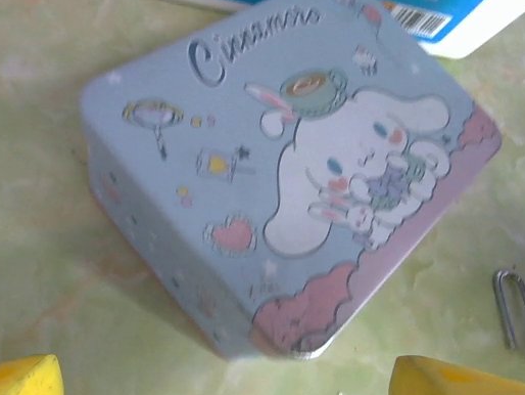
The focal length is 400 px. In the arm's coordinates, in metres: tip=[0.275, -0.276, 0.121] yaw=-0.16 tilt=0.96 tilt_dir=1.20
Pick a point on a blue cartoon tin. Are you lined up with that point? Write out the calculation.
Blue cartoon tin: at (276, 156)
Where the gripper would land if lowered vertically: (161, 376)
Gap right in the image ≈ 0.029 m
Gap up in the image ≈ 0.080 m
Image right, in the arm's axes = (cos(yaw), sin(yaw)) = (cos(-0.16), sin(-0.16)) = (0.987, -0.159)
Image up, in the arm's axes = (-sin(yaw), cos(yaw)) = (0.159, 0.987)
Move = gap right * image right + gap up * image up = 0.029 * (0.987, -0.159) + 0.080 * (0.159, 0.987) = (0.041, 0.074) m
Target = tip + move = (0.275, -0.276) + (0.041, 0.074) = (0.316, -0.202) m
Distance to move = sqrt(0.041^2 + 0.074^2) = 0.085 m
Lined up (within 0.02 m)? 0.085 >= 0.02, so no
